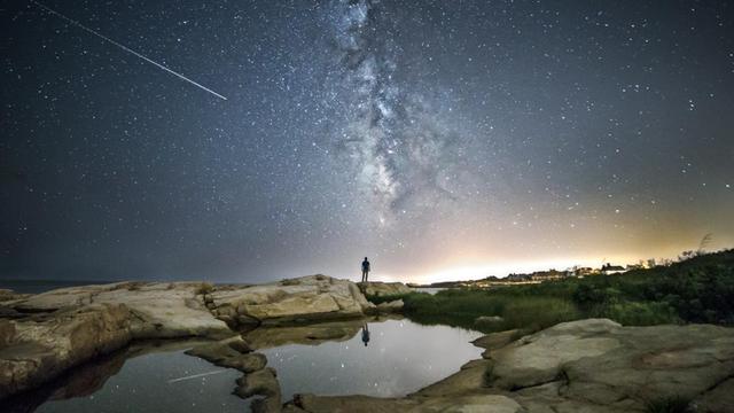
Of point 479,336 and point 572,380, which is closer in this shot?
point 572,380

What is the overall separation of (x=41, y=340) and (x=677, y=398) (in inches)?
621

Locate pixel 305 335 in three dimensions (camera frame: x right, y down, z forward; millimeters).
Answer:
(-3117, 6554, 19000)

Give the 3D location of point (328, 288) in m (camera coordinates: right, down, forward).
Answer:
(-3.19, 6.80, 31.02)

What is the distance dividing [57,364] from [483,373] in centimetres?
1234

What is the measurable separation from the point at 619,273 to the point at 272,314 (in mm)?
30321

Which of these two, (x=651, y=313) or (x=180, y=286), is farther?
(x=180, y=286)

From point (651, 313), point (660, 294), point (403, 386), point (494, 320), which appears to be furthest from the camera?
point (494, 320)

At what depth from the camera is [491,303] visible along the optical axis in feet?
92.5

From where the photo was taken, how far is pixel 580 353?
901 centimetres

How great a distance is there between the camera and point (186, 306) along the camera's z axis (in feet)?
70.4

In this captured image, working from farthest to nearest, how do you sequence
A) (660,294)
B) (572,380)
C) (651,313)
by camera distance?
1. (660,294)
2. (651,313)
3. (572,380)

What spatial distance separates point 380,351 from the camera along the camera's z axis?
1497 centimetres

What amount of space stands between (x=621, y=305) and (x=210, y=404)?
636 inches

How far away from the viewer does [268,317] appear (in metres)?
24.4

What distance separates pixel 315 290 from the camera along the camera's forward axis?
29219 millimetres

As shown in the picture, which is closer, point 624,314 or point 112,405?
point 112,405

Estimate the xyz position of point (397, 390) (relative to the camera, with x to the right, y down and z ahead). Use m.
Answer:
(0.80, 4.83, 9.81)

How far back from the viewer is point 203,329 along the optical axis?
61.2ft

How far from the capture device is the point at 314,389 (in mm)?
9852

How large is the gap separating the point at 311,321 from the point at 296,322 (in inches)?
43.6

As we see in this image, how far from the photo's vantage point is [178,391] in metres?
9.68

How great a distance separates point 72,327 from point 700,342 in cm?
1792
